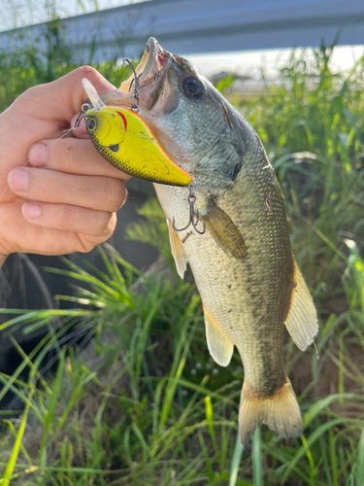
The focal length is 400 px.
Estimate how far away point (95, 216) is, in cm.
26.5
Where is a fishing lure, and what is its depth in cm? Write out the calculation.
Position in the image: (129, 141)
Edge pixels: (82, 85), (184, 186)
Size in the image = √((184 − 82)² + (186 − 85)²) = 144 px
Actual size ≈ 6.6 cm
Depth = focal length × actual size ÷ size in the image = 400 × 6.6 ÷ 144 = 18.3 cm
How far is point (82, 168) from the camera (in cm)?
24.6
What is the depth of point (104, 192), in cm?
25.4
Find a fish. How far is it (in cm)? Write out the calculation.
Position in the image: (232, 233)
Edge pixels: (153, 38), (293, 434)
Size in the image = √((293 − 153)² + (434 − 38)²) = 420 px
Actual size ≈ 25.9 cm
Depth = focal length × actual size ÷ size in the image = 400 × 25.9 ÷ 420 = 24.7 cm
